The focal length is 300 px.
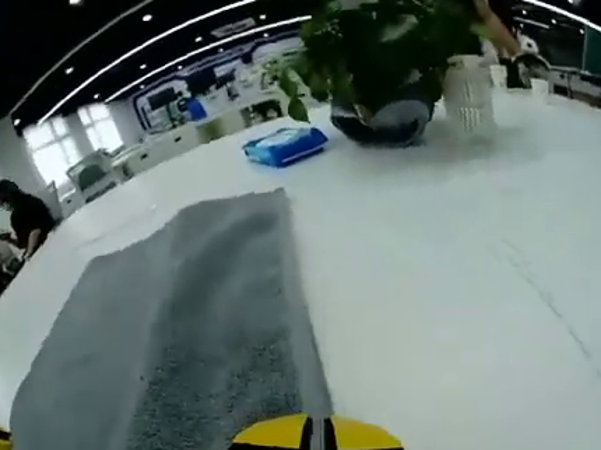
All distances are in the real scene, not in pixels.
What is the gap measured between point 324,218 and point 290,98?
0.365 meters

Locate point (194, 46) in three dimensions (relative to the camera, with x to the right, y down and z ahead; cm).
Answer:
(-219.3, -385.9, 514.1)

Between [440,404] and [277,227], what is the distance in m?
0.240

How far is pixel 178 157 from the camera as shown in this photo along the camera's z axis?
1.041 meters

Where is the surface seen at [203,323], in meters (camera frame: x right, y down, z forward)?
(-0.077, 0.075, 0.214)

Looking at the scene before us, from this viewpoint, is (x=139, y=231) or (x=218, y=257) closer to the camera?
(x=218, y=257)

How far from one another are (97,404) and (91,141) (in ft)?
20.532

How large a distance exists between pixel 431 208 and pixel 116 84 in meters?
6.822

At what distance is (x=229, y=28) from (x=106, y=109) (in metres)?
3.054

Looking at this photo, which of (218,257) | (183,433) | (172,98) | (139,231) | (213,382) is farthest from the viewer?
(172,98)

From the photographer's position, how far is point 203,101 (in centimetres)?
281.7

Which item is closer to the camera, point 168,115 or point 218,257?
point 218,257

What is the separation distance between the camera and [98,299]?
302 mm

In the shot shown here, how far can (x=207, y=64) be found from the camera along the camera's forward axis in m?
5.460

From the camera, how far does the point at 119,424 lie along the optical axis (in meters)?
0.142

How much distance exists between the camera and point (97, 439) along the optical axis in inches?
5.18

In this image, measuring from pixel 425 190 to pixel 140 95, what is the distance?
22.669ft

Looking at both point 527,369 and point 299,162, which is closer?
point 527,369

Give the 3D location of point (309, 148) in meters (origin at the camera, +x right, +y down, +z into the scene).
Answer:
(0.015, -0.137, 0.515)

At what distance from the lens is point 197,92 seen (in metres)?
4.864

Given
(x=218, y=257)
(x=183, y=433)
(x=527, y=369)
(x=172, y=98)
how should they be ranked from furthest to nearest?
1. (x=172, y=98)
2. (x=218, y=257)
3. (x=183, y=433)
4. (x=527, y=369)

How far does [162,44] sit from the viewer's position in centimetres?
434.4

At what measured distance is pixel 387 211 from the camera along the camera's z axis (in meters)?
0.285
